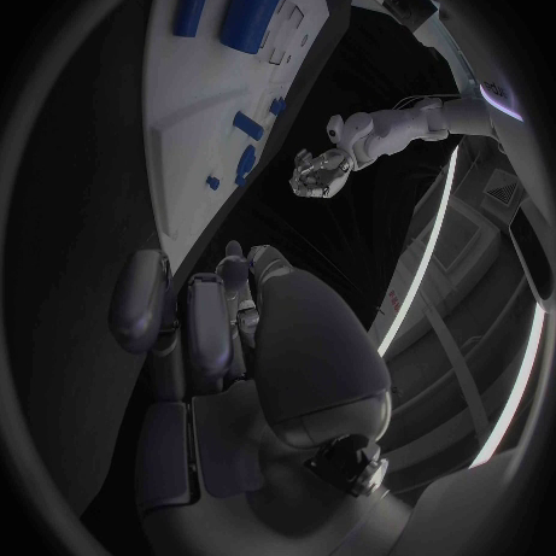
* **measured depth of point (220, 104):** 11.6 cm.
* **measured depth of point (147, 228):** 13.3 cm.
* **measured depth of point (171, 206):** 13.2 cm.
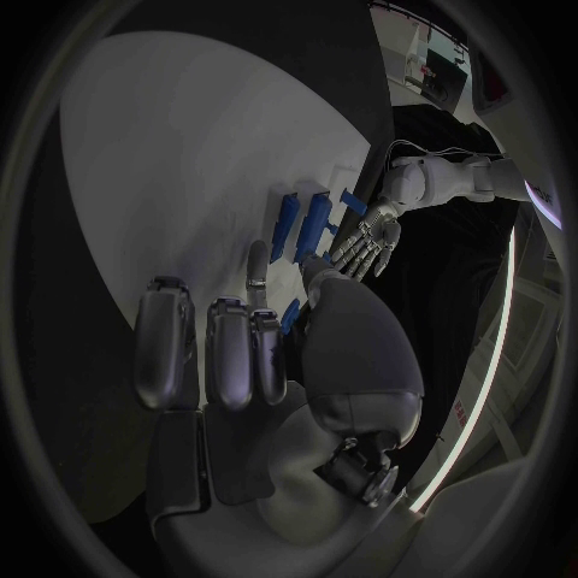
* **measured depth of point (348, 198):** 21.8 cm.
* **measured depth of point (140, 276):** 7.1 cm.
* **measured depth of point (148, 270):** 7.4 cm.
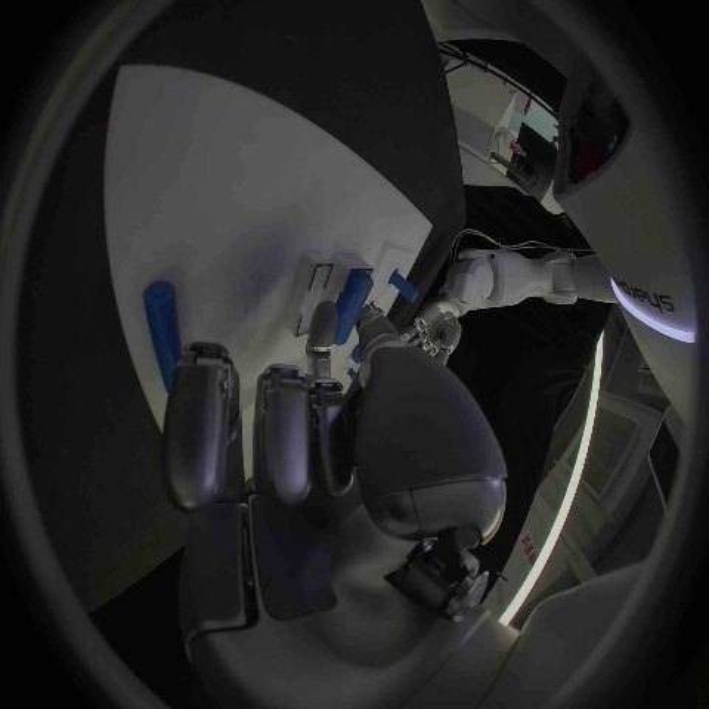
* **measured depth of point (517, 229):** 87.3 cm.
* **measured depth of point (213, 203):** 6.7 cm.
* **measured depth of point (266, 214):** 9.2 cm.
